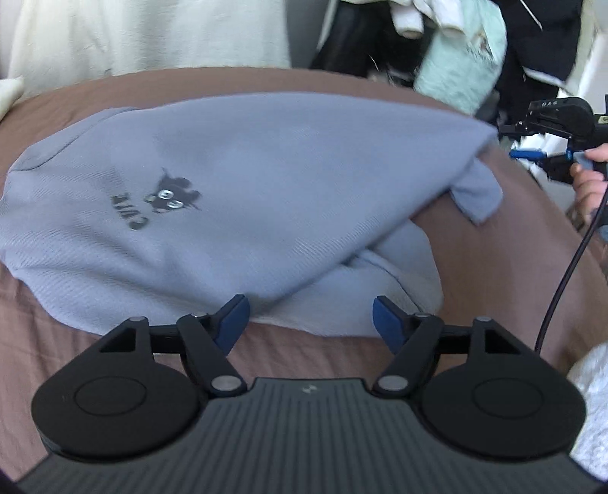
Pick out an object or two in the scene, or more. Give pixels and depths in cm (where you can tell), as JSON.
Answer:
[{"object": "white patterned cloth", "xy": [592, 399]}, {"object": "brown bed sheet", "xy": [504, 274]}, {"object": "cream cloth", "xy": [152, 34], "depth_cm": 46.1}, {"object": "light blue shirt", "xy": [266, 198]}, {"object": "black cable", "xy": [566, 277]}]

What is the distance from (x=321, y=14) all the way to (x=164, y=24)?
0.559 m

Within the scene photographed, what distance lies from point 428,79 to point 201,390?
3.523 feet

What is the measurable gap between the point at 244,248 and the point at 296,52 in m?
0.938

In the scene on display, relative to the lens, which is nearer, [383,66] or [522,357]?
[522,357]

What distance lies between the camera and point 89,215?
0.156 m

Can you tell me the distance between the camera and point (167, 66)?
0.549 meters

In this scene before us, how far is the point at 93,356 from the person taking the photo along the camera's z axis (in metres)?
0.061

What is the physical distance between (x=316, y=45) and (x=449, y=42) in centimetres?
47.1

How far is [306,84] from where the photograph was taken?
0.426m

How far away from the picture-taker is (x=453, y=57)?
712 millimetres

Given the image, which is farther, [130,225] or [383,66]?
[383,66]

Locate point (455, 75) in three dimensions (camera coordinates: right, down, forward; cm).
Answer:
(50.1, -57.9, 75.4)

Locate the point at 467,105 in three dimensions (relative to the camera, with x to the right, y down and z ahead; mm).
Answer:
(574, -501, 827)

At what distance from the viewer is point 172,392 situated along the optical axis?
0.055 metres

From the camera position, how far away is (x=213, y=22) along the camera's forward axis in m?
0.524

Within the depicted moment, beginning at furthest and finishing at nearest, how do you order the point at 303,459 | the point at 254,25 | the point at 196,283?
the point at 254,25
the point at 196,283
the point at 303,459

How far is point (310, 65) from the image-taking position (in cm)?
86.7
